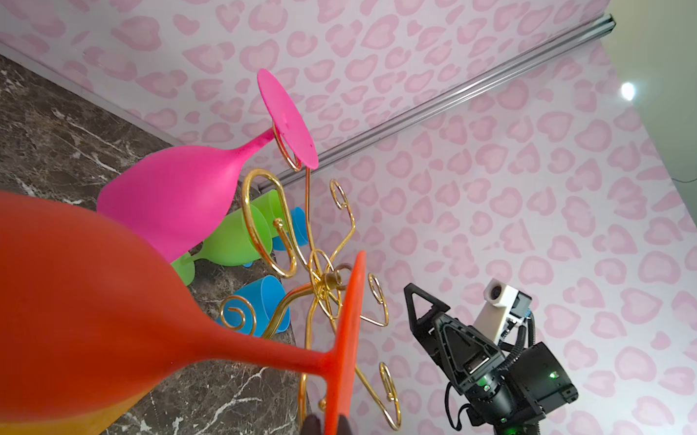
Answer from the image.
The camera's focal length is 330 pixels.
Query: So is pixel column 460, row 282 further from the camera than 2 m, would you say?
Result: no
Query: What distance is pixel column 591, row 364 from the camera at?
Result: 0.757 m
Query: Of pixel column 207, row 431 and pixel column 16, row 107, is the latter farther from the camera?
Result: no
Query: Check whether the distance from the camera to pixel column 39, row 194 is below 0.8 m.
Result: yes
